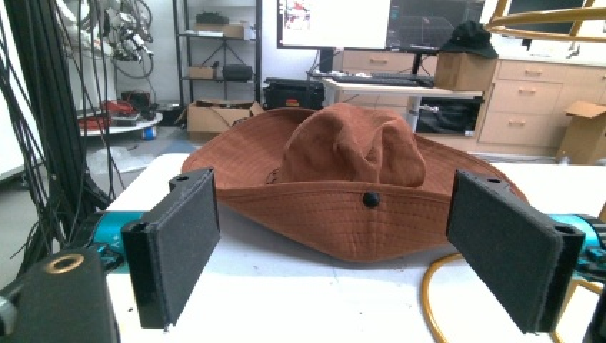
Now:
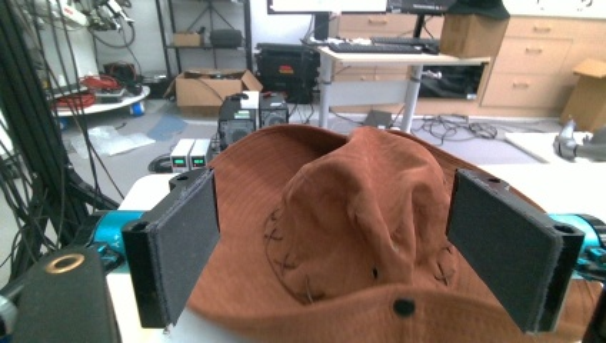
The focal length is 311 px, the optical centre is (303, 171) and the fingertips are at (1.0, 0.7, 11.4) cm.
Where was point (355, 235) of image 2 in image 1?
[338, 162]
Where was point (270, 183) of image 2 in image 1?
[273, 155]
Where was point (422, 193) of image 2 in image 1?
[390, 134]
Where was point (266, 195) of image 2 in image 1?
[269, 162]
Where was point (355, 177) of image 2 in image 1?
[338, 120]
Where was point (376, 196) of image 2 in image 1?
[354, 133]
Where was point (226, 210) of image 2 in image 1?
[235, 168]
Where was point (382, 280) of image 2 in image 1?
[355, 180]
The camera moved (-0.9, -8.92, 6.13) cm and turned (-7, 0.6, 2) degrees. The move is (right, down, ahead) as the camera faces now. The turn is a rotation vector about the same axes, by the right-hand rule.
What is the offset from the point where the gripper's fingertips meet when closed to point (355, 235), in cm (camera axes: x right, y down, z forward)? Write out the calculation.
Match in image 1: (338, 162)
Lens distortion: small
Corrected for the turn = (338, 162) rotated by (7, -0.6, -2) degrees = (334, 123)
Parallax in y = 123 - 235 = -112 px
Pixels from centre = 123 - 171 = -48 px
Depth = (focal length * move down - pixels from centre * move ahead) / parallax = (311 * (-8.92) - (-48) * 6.13) / (-112) = (-2774.12 - (-294.24)) / (-112) = -2479.88 / (-112) = 22.1 cm
Right of the camera = (x - centre x) * depth / focal length = (355 - 303) * 22.1 / 311 = 3.7 cm
Down from the camera = (y - centre y) * depth / focal length = (235 - 171) * 22.1 / 311 = 4.5 cm
From the fingertips = (right, down, depth) - fingertips = (3.7, 4.5, 22.1) - (1.0, 0.7, 11.4) = (2.7, 3.8, 10.7) cm
Between the fingers? no
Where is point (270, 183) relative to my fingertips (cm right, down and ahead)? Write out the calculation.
Match in image 1: (273, 155)
Lens distortion: small
Corrected for the turn = (273, 155) rotated by (7, -0.6, -2) degrees = (268, 118)
Parallax in y = 118 - 183 = -65 px
Pixels from centre = 118 - 171 = -53 px
Depth = (focal length * move down - pixels from centre * move ahead) / parallax = (311 * (-8.92) - (-53) * 6.13) / (-65) = (-2774.12 - (-324.89)) / (-65) = -2449.23 / (-65) = 37.7 cm
Right of the camera = (x - centre x) * depth / focal length = (270 - 303) * 37.7 / 311 = -4.0 cm
Down from the camera = (y - centre y) * depth / focal length = (183 - 171) * 37.7 / 311 = 1.5 cm
From the fingertips = (right, down, depth) - fingertips = (-4.0, 1.5, 37.7) - (1.0, 0.7, 11.4) = (-5.0, 0.8, 26.3) cm
Between the fingers? no
